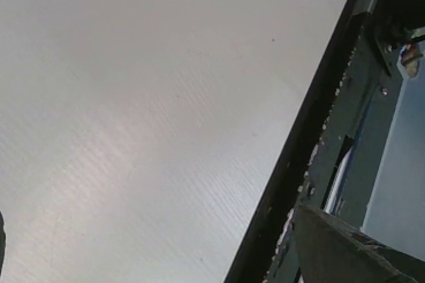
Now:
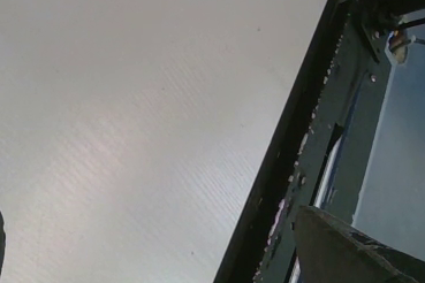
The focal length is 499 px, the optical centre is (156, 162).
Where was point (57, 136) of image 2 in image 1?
[73, 139]
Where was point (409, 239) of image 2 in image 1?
[415, 253]
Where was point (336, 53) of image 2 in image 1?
[349, 65]
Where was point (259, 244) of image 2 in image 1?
[267, 253]
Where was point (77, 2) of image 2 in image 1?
[98, 9]
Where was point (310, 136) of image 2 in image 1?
[320, 147]
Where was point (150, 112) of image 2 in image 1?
[164, 118]
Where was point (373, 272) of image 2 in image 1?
on the gripper
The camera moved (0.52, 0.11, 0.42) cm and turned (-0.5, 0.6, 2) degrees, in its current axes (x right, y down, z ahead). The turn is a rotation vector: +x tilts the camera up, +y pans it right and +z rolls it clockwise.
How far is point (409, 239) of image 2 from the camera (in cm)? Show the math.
Match in image 1: (415, 253)
Lens distortion: small
Without the rotation = (415, 253) rotated by (0.5, -0.6, -2) degrees = (411, 239)
Shift in x = 411 - 409 = 2 px, too small to triangulate
Estimated depth ≈ 64.3 cm
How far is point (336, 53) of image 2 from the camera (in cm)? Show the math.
Match in image 1: (349, 65)
Lens distortion: small
Without the rotation = (349, 65) rotated by (0.5, -0.6, -2) degrees = (340, 54)
Shift in x = 340 - 336 = 4 px, too small to triangulate
Estimated depth ≈ 54.3 cm
